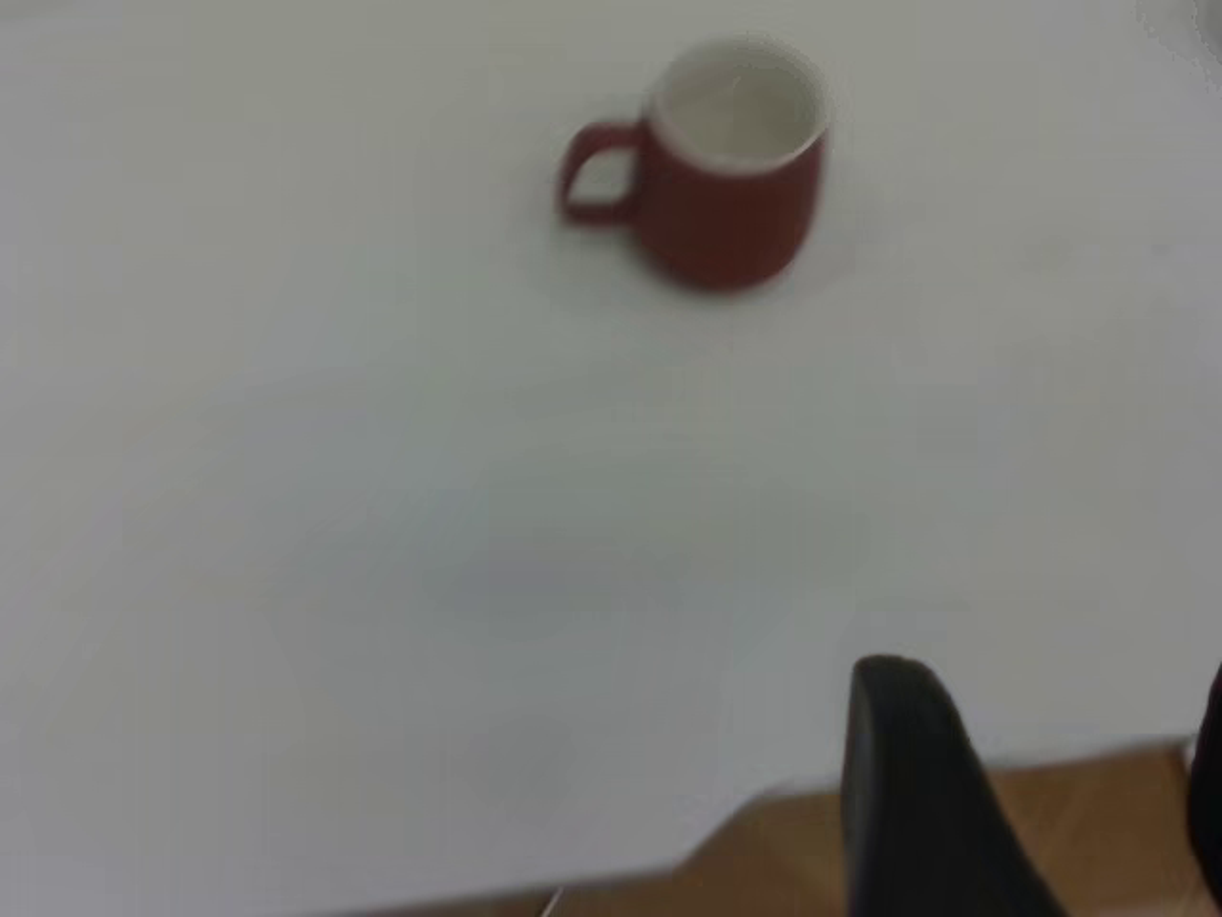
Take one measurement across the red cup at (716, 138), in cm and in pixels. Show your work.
Actual span: about 11.2 cm
Opposite edges: (650, 261), (769, 43)
Apparent span = sqrt((769 - 650)^2 + (261 - 43)^2) = 248 px
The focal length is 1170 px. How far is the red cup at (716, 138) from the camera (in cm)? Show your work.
Depth = focal length * actual span / apparent span = 1170 * 11.2 / 248 = 52.8 cm
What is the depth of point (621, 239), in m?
0.581
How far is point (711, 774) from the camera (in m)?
0.463
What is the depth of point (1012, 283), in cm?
58.4
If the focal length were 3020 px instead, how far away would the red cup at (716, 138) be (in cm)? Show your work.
Depth = focal length * actual span / apparent span = 3020 * 11.2 / 248 = 136.4 cm
